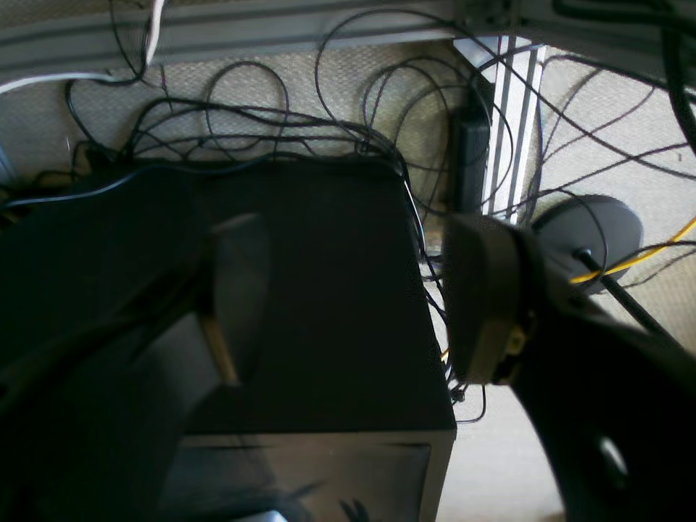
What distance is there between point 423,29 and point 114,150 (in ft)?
1.687

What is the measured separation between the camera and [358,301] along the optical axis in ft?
1.134

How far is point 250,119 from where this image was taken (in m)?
0.627

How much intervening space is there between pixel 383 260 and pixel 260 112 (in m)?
0.369

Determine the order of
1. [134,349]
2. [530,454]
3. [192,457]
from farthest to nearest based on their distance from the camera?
[530,454]
[192,457]
[134,349]

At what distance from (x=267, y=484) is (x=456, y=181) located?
0.488 meters

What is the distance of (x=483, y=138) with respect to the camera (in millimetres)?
562

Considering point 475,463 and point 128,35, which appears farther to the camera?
point 475,463

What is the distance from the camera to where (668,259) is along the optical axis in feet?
2.638

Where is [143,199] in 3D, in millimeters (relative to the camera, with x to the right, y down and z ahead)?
(-263, -80, 522)

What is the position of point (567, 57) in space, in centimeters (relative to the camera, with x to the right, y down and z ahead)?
(32.4, -30.0, 56.6)

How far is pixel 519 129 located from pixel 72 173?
0.723 metres

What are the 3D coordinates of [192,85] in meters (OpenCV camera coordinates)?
(-0.231, -0.263, 0.602)

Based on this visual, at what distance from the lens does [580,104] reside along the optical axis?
603mm

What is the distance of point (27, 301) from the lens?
36.3 cm

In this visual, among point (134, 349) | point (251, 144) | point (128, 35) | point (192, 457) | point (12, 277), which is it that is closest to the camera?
point (134, 349)

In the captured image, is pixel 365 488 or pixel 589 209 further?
pixel 589 209

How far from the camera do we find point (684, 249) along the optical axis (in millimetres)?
786

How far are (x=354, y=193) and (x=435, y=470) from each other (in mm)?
352

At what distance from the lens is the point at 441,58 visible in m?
0.562

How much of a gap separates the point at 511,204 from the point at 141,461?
2.142 ft

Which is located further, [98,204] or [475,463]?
[475,463]

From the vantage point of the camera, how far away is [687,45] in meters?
0.202
